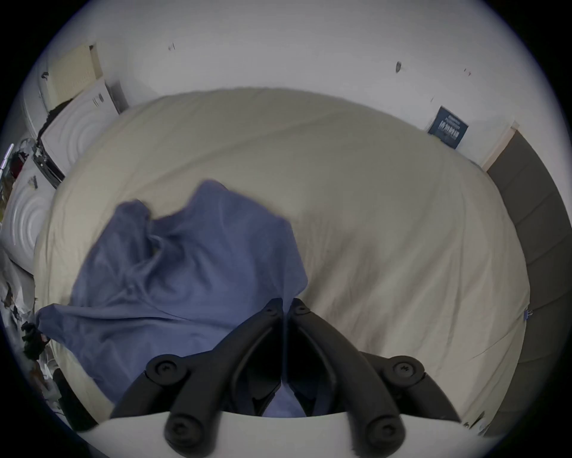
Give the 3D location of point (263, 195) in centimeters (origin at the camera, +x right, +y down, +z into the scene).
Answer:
(-3.1, -4.5, 22.4)

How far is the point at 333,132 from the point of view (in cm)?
30.9

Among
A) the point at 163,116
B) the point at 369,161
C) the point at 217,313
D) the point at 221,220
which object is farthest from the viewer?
the point at 163,116

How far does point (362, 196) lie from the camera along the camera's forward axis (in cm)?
22.8

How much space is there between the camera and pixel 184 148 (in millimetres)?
279

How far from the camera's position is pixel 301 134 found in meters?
0.297

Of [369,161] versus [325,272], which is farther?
[369,161]

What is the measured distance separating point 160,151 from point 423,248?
0.529m

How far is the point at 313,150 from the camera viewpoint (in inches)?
10.74

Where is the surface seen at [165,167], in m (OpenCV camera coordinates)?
(-0.230, -0.119, 0.255)

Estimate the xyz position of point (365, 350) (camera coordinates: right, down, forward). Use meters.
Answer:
(0.087, 0.133, 0.141)

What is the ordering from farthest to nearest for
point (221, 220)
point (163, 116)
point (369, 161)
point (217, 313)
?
point (163, 116), point (369, 161), point (221, 220), point (217, 313)

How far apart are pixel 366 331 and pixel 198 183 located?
0.298m

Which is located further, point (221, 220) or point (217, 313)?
point (221, 220)

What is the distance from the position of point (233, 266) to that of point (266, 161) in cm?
16.9

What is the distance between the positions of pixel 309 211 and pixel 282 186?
5.4 cm

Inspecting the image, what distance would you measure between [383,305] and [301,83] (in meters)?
0.725

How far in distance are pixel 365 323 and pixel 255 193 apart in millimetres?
211

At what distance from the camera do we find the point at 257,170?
0.806ft

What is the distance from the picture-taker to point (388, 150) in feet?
0.963

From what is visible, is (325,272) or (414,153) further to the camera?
(414,153)

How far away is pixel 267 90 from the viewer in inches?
18.02

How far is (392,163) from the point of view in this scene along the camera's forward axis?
0.272 metres
